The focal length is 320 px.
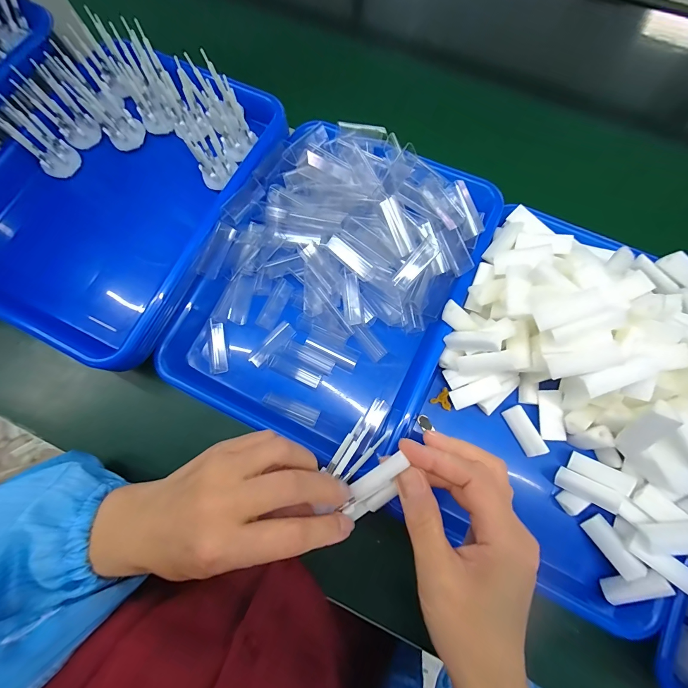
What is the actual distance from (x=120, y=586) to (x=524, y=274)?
1.200 ft

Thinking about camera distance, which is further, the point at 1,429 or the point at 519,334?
the point at 1,429

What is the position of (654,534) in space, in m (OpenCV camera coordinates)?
(0.245, 0.150, 0.252)

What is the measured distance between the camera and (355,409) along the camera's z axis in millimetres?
312

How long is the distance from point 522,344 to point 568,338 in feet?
0.137

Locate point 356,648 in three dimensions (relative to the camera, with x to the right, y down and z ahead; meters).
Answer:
(0.011, 0.255, 0.268)

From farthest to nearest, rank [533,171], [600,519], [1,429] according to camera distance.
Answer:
1. [533,171]
2. [1,429]
3. [600,519]

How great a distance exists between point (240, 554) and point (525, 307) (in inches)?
10.41

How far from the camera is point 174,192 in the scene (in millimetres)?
424

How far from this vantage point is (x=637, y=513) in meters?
0.265

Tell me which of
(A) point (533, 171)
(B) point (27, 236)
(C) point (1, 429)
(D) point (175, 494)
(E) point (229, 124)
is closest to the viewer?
(D) point (175, 494)

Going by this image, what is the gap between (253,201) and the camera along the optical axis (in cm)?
33.3

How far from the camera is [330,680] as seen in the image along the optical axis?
216 millimetres

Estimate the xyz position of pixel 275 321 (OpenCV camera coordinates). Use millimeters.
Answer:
(-71, -23, 332)

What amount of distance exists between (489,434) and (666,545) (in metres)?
0.142

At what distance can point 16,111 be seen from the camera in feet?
1.014

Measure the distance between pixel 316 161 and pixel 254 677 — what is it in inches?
15.48

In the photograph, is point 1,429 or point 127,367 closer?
point 127,367

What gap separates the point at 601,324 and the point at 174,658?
0.338m

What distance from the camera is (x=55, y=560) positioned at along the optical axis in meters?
0.199

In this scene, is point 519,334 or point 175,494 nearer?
point 175,494

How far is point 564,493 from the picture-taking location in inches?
11.37

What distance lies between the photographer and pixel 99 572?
0.202 m
